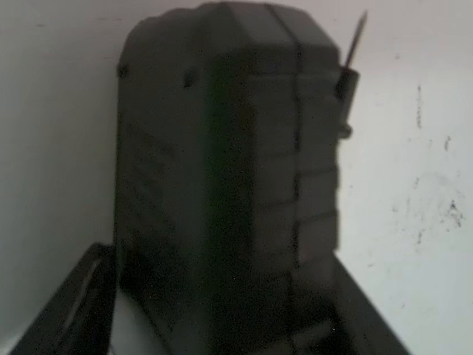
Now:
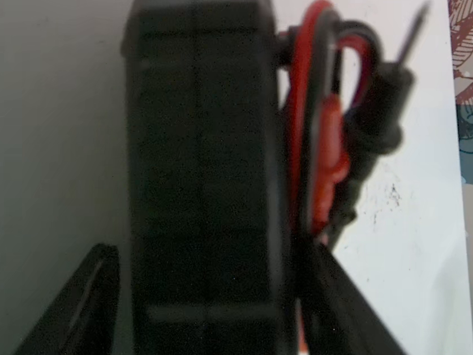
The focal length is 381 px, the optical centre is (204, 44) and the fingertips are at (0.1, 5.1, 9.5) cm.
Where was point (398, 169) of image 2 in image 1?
[462, 183]
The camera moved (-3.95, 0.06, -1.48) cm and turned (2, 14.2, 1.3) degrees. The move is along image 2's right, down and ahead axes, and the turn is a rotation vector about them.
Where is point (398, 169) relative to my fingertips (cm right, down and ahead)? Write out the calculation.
Same point in image 1: (462, 183)
Lens distortion: small
Corrected for the turn = (462, 183) rotated by (-2, -14.2, -1.3) degrees = (347, 176)
Parallax in x = 347 − 398 = -51 px
Pixels from centre = 347 − 204 = 143 px
Depth = (focal length × move right − pixels from centre × move ahead) ÷ parallax = (381 × (-3.95) − 143 × (-1.48)) ÷ (-51) = (-1504.95 − (-211.64)) ÷ (-51) = -1293.31 ÷ (-51) = 25.4 cm
Right of the camera ≈ 12.9 cm
Down from the camera ≈ 7.7 cm
Offset = (right, down, depth) − fingertips = (12.9, 7.7, 25.4) − (0.1, 5.1, 9.5) = (12.8, 2.6, 15.9) cm
Between the fingers? no
